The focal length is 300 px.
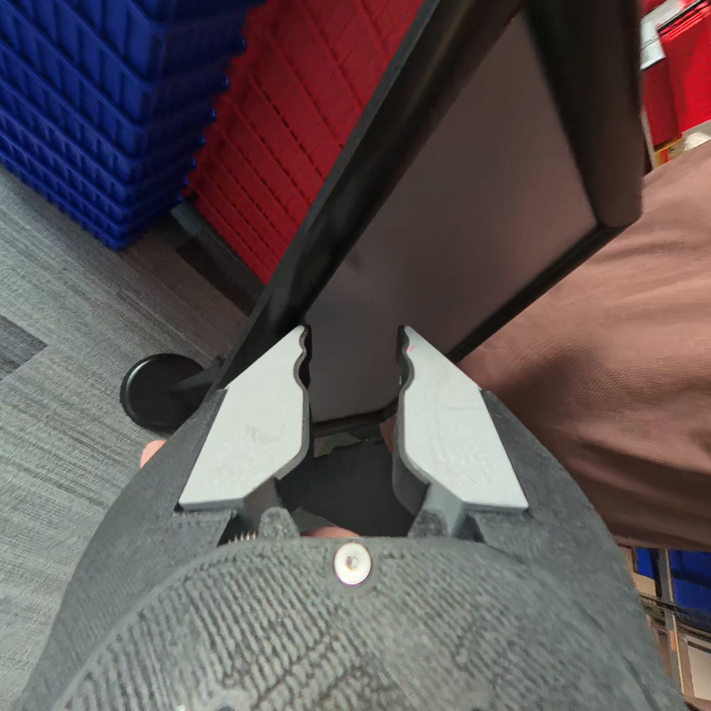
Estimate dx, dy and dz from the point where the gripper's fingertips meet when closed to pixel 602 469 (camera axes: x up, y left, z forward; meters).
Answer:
(-0.114, -0.216, 0.109)

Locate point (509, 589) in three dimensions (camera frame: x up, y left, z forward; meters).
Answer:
(-0.037, -0.024, 0.047)

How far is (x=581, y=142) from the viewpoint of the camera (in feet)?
0.422

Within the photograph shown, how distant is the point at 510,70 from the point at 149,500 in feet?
0.499

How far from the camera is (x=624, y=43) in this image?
9.3cm

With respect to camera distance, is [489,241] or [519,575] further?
[489,241]

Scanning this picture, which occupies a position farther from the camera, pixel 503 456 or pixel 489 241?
pixel 489 241

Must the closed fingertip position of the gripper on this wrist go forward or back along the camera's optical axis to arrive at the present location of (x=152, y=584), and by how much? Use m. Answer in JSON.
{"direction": "back", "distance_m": 0.102}

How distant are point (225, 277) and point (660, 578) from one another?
4570mm

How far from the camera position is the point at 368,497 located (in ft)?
1.787

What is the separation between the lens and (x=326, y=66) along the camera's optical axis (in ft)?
2.014

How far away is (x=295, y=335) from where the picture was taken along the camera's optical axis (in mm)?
121

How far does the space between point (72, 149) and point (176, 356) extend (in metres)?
0.558

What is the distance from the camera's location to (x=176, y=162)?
0.740 m

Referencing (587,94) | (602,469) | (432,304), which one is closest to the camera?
(587,94)

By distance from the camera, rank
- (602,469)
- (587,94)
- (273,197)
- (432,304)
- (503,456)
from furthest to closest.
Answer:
1. (273,197)
2. (602,469)
3. (432,304)
4. (587,94)
5. (503,456)

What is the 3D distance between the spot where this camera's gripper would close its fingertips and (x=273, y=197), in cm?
92.2

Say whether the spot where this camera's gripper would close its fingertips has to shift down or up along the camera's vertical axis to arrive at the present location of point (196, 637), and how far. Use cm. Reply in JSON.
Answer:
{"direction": "down", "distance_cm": 5.5}

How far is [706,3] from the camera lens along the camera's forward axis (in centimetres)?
108.7

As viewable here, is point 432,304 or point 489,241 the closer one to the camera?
point 489,241

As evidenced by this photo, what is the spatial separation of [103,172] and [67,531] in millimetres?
885

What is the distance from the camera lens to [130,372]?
89.2cm

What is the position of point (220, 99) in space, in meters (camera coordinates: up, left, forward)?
(0.632, 0.334, 0.736)

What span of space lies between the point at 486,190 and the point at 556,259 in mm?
131

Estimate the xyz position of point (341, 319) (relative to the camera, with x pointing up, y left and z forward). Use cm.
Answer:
(1.9, 0.8, 15.8)

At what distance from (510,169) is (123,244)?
3.591 ft

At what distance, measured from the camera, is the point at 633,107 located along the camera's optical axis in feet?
0.385
